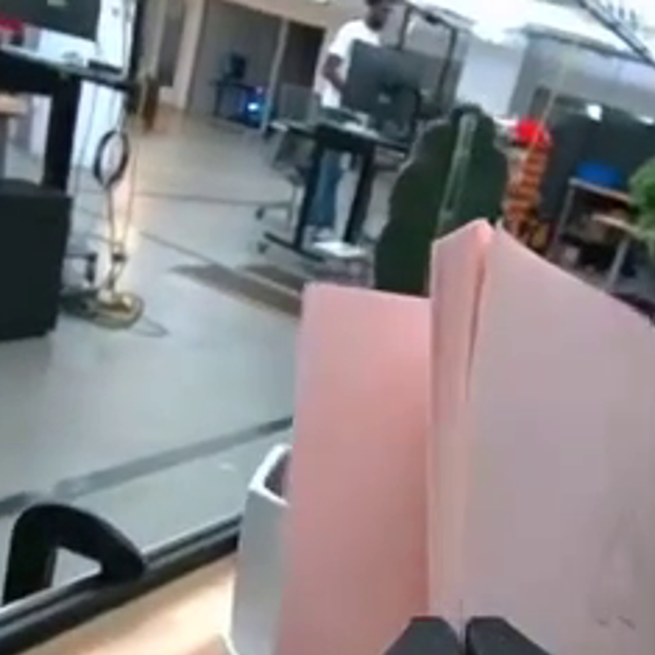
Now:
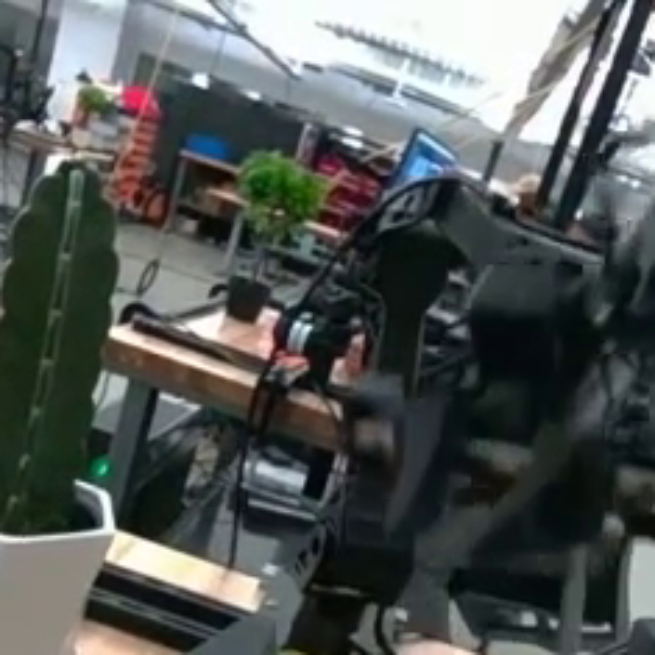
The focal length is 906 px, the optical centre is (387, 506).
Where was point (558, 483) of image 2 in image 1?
moved
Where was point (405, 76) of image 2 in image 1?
out of view
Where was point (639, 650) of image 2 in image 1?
on the gripper
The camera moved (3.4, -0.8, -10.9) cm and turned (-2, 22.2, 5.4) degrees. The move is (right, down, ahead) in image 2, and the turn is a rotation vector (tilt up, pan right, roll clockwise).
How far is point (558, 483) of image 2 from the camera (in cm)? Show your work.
Same point in image 1: it moved, so can't triangulate
Depth ≈ 42.7 cm
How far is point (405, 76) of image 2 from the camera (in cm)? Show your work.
Same point in image 1: out of view, so can't triangulate
Depth ≈ 513.2 cm
